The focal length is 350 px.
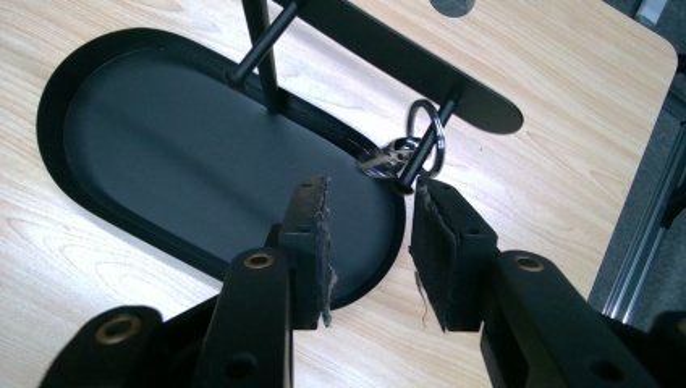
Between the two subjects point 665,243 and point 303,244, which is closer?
point 303,244

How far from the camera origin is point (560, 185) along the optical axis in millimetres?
343

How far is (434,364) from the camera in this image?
307 millimetres

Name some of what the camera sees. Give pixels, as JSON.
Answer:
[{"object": "metal key ring", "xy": [426, 134]}]

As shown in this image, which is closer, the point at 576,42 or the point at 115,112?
the point at 115,112

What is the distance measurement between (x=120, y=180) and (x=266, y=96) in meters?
0.139

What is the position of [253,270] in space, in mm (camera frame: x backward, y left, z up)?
(-70, 18, -15)

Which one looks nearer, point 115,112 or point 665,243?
point 115,112

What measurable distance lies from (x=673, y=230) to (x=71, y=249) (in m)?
1.487

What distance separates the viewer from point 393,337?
0.304m

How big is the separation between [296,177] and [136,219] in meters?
0.135

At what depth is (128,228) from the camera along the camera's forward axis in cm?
28.4

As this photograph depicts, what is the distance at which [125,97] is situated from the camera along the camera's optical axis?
0.293 meters

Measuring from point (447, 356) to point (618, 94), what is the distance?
1.049 feet

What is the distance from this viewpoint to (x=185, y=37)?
0.298 meters

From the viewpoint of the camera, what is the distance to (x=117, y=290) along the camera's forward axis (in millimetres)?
279

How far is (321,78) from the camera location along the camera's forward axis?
0.318 meters

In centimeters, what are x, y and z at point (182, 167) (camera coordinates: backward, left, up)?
(-29.4, 13.4, 2.3)
